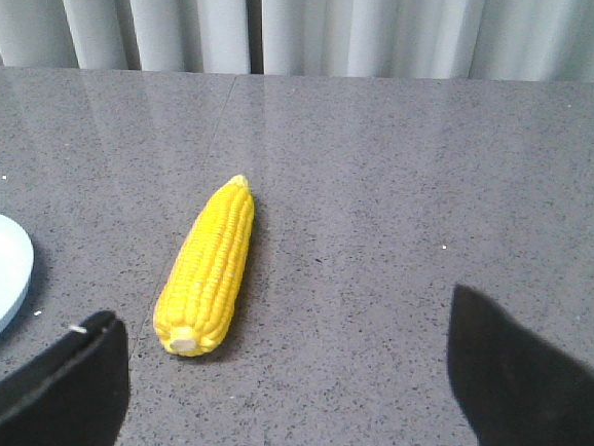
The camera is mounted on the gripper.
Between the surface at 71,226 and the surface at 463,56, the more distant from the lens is the surface at 463,56.
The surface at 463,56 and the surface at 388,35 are 10.2 cm apart.
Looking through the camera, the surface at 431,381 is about 33.2 cm away.
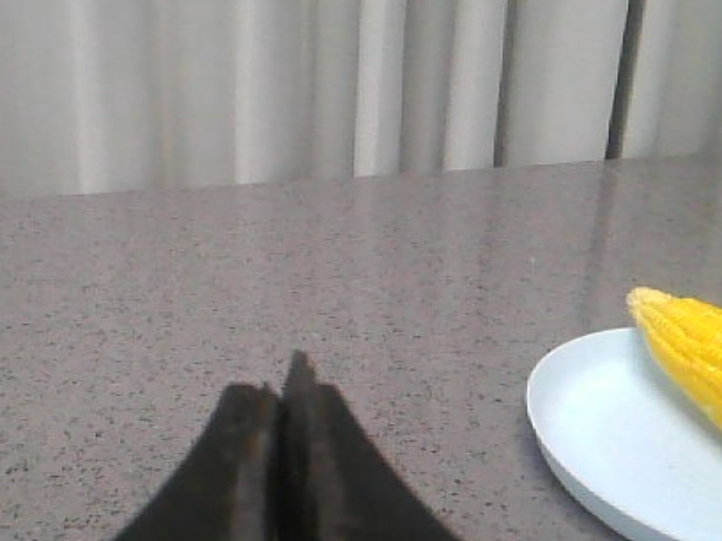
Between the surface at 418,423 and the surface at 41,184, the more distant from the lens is the surface at 41,184.
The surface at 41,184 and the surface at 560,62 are 47.5 cm apart.
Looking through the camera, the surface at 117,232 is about 64.6 cm away.
